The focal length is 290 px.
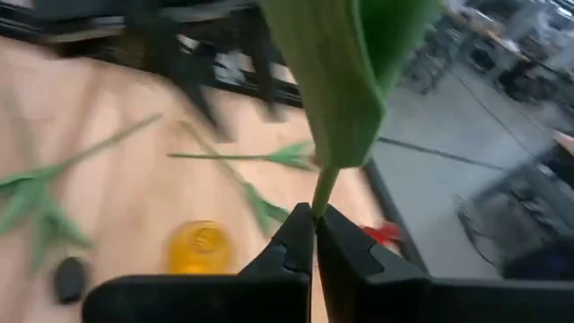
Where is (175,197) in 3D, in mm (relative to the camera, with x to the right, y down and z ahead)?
(-166, 51, 425)

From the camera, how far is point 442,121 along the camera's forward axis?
3.571 m

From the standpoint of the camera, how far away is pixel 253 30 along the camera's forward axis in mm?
193

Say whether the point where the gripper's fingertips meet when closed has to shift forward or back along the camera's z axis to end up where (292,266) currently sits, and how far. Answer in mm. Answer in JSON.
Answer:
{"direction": "back", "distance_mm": 49}

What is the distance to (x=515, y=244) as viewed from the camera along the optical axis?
96.21 inches

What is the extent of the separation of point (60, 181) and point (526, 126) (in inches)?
237.58

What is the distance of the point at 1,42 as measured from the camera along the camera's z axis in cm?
46.9

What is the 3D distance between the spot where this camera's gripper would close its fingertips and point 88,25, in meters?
0.141

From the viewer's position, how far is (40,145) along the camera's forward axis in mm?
387

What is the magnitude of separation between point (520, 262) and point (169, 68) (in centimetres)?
266.5

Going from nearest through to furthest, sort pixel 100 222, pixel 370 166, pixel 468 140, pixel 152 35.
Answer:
pixel 152 35, pixel 100 222, pixel 370 166, pixel 468 140

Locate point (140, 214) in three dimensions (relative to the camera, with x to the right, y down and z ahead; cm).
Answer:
(-19.9, 6.9, 38.6)

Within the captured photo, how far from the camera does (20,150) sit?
0.372 m

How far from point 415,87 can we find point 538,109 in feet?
8.622

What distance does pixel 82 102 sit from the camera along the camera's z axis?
46.0cm

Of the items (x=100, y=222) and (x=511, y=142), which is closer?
(x=100, y=222)

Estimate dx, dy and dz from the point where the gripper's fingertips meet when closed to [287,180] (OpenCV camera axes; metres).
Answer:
(-0.013, 0.015, 0.438)

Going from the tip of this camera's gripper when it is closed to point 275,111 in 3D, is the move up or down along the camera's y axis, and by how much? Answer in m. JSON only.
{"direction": "up", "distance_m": 0.054}

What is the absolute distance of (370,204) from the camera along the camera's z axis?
0.611 metres

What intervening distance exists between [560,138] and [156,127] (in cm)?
266.5

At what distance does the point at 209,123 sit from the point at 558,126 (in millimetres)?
6347

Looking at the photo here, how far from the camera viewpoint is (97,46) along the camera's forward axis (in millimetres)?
166

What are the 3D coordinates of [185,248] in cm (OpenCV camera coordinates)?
(-10.4, 8.6, 29.0)

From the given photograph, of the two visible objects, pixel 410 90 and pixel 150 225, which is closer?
pixel 150 225

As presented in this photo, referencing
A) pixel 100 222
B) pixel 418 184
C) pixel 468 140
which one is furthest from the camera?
pixel 468 140

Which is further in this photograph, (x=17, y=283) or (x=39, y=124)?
(x=39, y=124)

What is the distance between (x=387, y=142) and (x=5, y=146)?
2.615 m
